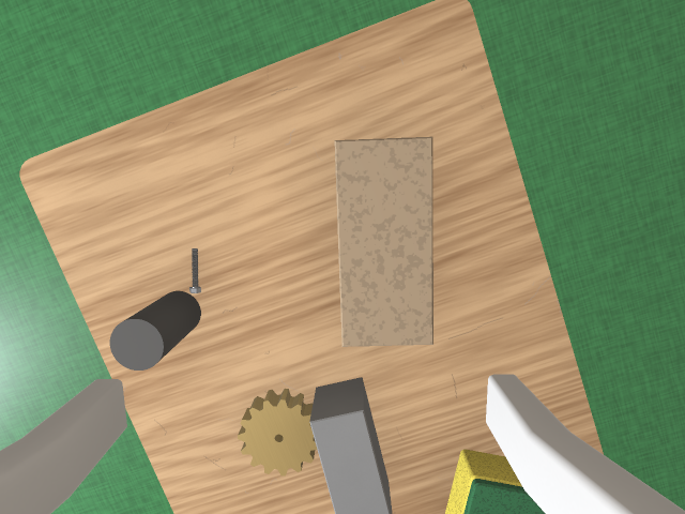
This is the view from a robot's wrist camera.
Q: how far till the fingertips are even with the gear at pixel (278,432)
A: 15.3cm.
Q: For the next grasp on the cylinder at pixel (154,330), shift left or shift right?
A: Left.
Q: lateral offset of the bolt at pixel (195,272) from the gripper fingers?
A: 8.1cm left.
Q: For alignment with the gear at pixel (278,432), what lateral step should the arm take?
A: 3.0cm left.
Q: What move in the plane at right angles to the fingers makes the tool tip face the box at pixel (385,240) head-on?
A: 3.3cm right and 2.2cm up.
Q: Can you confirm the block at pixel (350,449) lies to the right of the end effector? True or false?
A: True.
